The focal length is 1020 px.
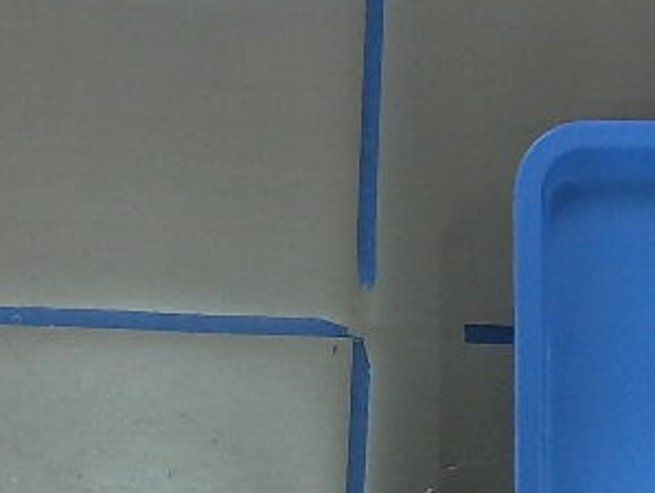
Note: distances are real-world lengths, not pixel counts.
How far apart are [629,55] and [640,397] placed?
0.190 meters

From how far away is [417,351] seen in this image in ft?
1.824

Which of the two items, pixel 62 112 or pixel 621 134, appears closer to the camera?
pixel 621 134

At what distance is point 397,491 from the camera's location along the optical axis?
0.548 metres

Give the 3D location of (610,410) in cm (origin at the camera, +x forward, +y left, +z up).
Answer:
(55.1, -15.6, -9.0)

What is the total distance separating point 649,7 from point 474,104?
111mm

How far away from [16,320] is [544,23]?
13.15 inches

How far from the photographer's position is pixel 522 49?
0.573 metres

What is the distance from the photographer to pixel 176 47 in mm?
576

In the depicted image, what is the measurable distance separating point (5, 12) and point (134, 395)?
222 millimetres

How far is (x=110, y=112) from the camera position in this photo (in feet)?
1.879

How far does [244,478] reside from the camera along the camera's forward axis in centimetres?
55.0

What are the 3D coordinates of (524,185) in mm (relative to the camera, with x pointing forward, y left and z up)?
(532, -103, 32)

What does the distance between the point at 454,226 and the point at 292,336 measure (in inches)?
4.25

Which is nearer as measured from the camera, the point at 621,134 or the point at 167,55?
the point at 621,134

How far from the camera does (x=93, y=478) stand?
55.2 cm

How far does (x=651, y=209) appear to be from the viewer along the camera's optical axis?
56.1cm

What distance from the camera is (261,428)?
0.553 metres

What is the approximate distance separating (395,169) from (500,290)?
0.290 feet

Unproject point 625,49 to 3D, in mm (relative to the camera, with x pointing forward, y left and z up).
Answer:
(572, -165, 109)
